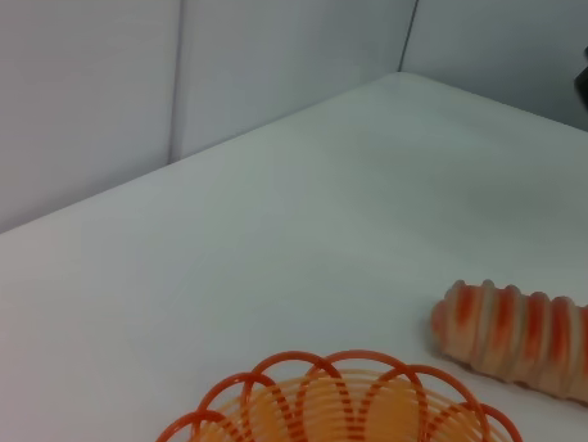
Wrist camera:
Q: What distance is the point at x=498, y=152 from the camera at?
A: 27.6 inches
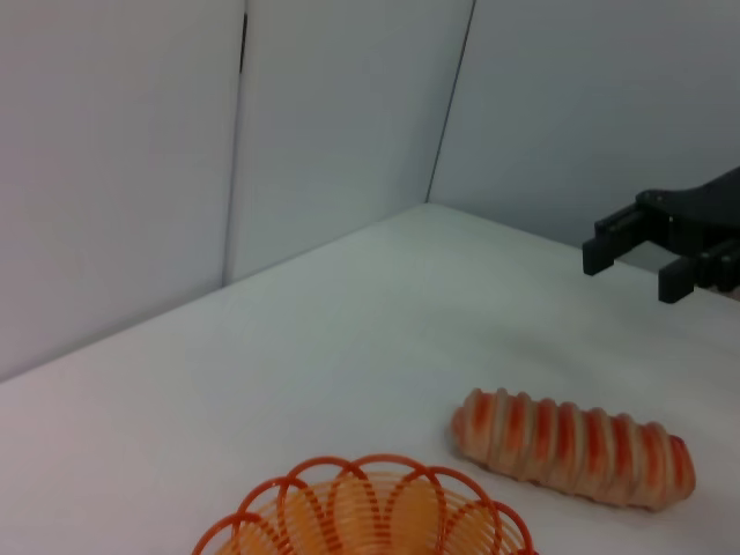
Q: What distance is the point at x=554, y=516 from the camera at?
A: 15.6 inches
